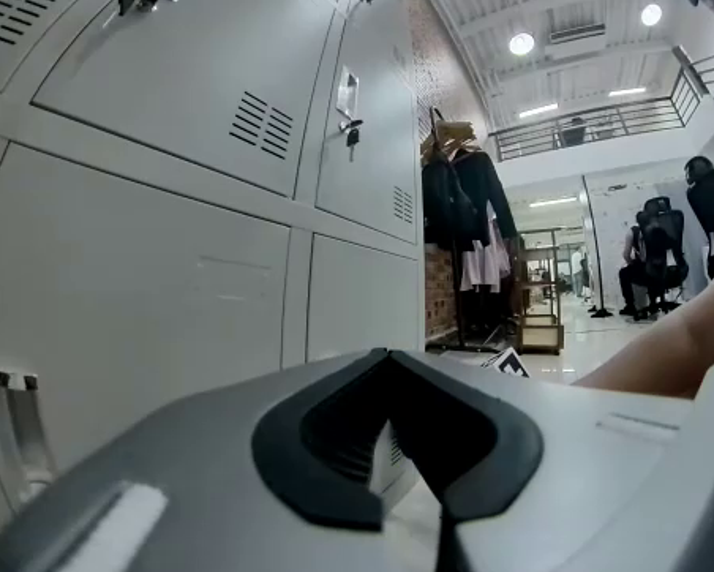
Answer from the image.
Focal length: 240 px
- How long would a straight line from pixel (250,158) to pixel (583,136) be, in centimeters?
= 552.7
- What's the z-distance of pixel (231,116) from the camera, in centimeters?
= 18.6
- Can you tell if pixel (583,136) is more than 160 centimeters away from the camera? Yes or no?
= Yes.
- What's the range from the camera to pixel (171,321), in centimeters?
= 16.8
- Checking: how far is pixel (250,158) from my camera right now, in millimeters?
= 208
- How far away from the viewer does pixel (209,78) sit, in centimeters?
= 16.1
